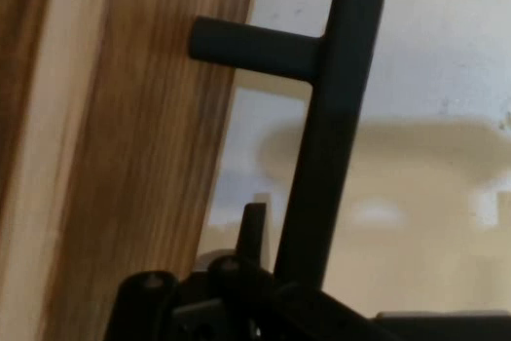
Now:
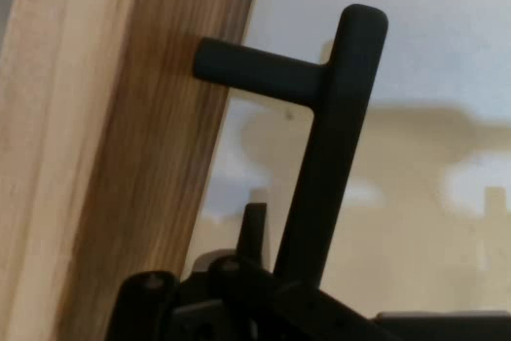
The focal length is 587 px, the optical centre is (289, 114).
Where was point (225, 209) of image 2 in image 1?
[448, 254]
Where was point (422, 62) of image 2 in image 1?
out of view
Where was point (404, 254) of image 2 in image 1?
out of view
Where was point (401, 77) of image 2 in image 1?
out of view
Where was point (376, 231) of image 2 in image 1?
out of view
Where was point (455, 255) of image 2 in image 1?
out of view
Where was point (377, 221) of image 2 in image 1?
out of view
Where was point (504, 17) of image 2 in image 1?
out of view
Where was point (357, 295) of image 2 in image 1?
out of view
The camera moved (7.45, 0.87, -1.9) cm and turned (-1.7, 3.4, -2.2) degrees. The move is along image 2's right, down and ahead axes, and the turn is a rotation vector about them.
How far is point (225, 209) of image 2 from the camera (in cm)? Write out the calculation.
Same point in image 1: (448, 254)
Lens distortion: small
Corrected for the turn = (448, 254) rotated by (1.7, -3.4, 2.2) degrees = (405, 239)
Parallax in x = 405 - 225 = 180 px
Pixels from centre = 405 - 289 = 116 px
Depth = (focal length * move right - pixels from centre * move ahead) / parallax = (587 * 7.45 - 116 * (-1.9)) / 180 = (4373.15 - (-220.4)) / 180 = 4593.55 / 180 = 25.5 cm
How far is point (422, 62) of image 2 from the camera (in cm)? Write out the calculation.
Same point in image 1: out of view, so can't triangulate
Estimated depth: about 24.4 cm
